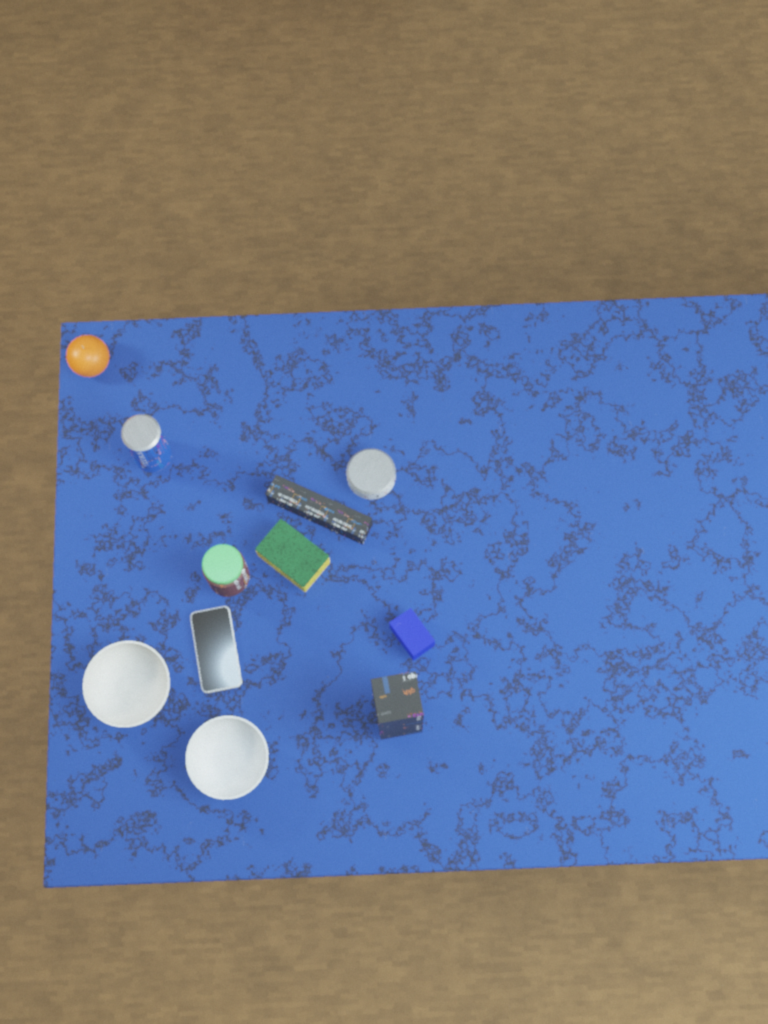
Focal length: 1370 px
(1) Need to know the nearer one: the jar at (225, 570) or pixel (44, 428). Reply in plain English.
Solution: Pretty sure it's the jar at (225, 570).
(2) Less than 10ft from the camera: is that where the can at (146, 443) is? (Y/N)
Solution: Y
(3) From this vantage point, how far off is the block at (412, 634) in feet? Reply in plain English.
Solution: Depth: 7.5ft.
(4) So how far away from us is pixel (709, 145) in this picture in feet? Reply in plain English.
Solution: It's about 11.4ft away.
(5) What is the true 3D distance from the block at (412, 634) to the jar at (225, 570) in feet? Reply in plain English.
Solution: I'd say 1.1ft.
